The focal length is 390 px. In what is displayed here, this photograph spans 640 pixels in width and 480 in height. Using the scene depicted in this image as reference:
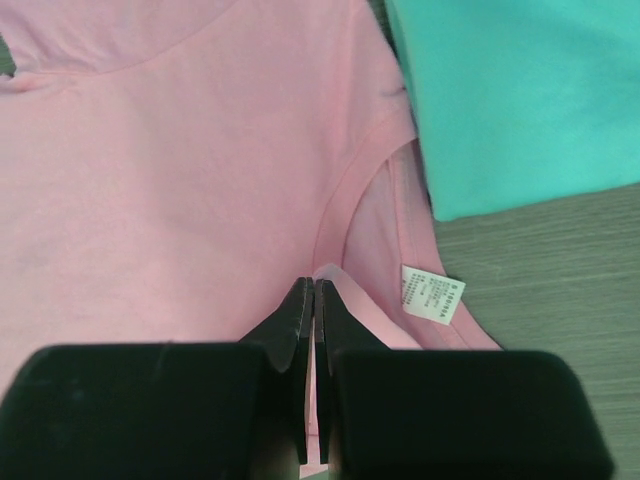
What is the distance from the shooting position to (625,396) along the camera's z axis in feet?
0.810

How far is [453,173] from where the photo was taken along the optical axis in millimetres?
211

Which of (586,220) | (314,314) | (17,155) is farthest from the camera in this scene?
(17,155)

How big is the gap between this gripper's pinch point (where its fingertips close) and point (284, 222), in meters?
0.110

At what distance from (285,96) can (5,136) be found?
7.94 inches

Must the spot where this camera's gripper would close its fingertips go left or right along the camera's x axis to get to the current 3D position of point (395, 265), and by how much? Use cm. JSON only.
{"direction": "right", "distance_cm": 5.0}

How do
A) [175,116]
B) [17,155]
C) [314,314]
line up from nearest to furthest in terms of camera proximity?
[314,314] → [175,116] → [17,155]

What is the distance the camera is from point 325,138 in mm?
237

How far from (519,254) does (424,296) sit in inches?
2.45

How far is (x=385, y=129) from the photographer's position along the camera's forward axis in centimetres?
23.1

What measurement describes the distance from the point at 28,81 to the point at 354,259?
0.808ft

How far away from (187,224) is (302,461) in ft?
0.680

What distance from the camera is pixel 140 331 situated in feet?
0.949

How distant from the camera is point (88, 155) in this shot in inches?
10.36

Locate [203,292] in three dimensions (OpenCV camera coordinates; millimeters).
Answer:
(-82, 37, 273)

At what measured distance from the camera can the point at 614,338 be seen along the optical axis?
23.9 cm

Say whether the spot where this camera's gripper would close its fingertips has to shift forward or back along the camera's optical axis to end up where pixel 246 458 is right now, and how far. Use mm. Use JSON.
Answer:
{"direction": "back", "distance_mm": 113}

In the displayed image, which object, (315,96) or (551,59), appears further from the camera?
(315,96)

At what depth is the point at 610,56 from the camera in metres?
0.187

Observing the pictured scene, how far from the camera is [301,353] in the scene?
78mm

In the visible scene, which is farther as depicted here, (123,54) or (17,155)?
(17,155)

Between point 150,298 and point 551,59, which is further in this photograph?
point 150,298

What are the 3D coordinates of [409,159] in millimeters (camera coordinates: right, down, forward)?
(52, -47, 232)

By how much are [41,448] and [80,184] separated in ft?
0.936

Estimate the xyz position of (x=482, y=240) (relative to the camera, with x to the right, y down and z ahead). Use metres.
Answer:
(0.098, 0.001, 0.237)

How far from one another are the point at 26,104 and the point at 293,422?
30.5 cm

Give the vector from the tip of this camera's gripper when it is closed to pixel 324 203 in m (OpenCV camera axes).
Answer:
(0.005, -0.041, 0.097)
